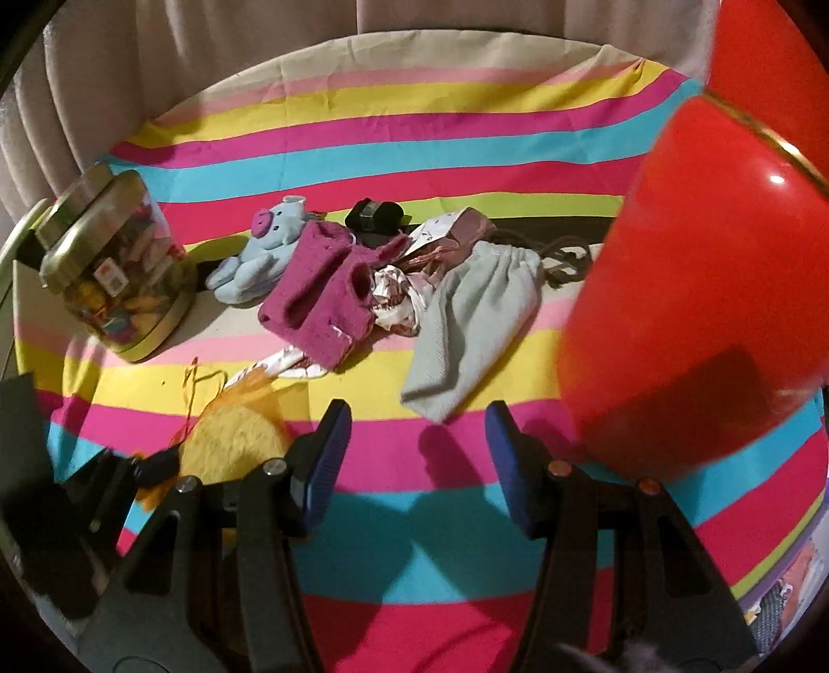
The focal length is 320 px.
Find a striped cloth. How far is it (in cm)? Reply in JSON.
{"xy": [415, 155], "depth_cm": 35.4}
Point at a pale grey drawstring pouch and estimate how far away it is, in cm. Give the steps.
Pixel: (477, 321)
Endpoints: (431, 299), (502, 354)
Span in the image = sqrt((502 - 431)^2 + (354 - 299)^2) = 90 px
Physical span: about 5.3 cm
Distance = focal length * physical span / span in the image = 320 * 5.3 / 90 = 18.8 cm
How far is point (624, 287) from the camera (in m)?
0.101
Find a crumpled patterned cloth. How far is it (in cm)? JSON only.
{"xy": [394, 295], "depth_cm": 19.2}
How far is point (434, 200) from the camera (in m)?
0.299
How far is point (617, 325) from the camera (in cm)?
10.7
